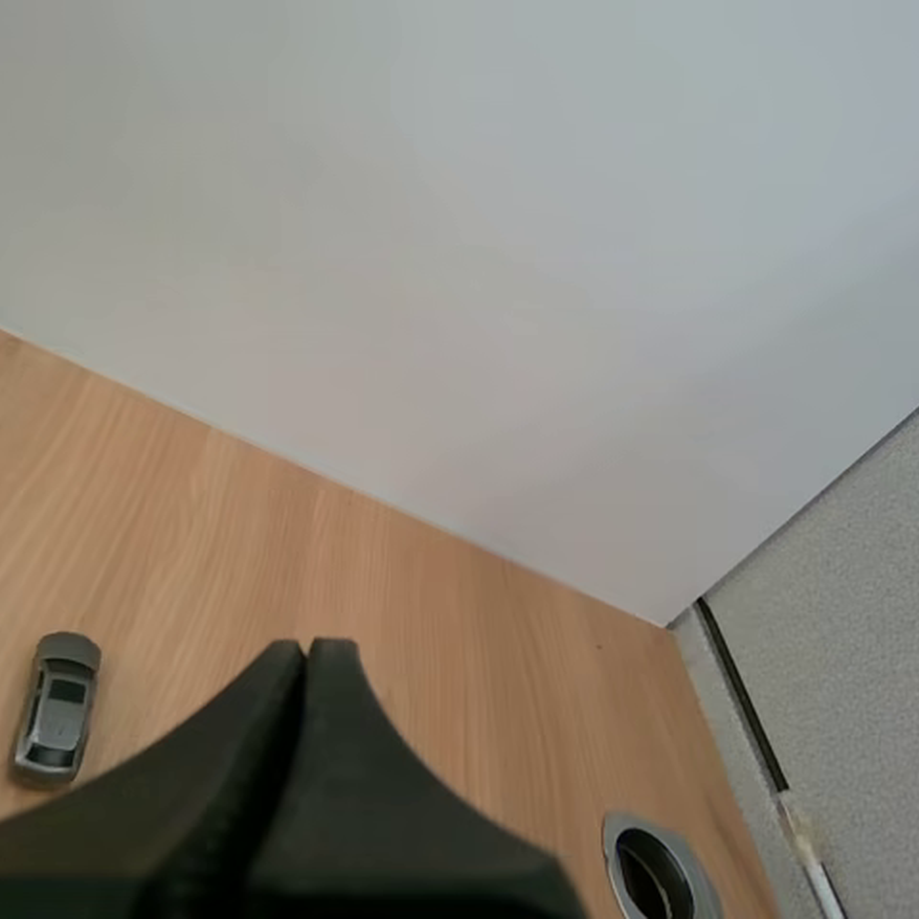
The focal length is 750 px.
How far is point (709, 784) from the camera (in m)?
0.511
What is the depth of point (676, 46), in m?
0.363
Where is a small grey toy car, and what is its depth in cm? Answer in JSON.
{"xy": [52, 736], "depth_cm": 28.4}
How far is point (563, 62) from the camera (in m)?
0.368
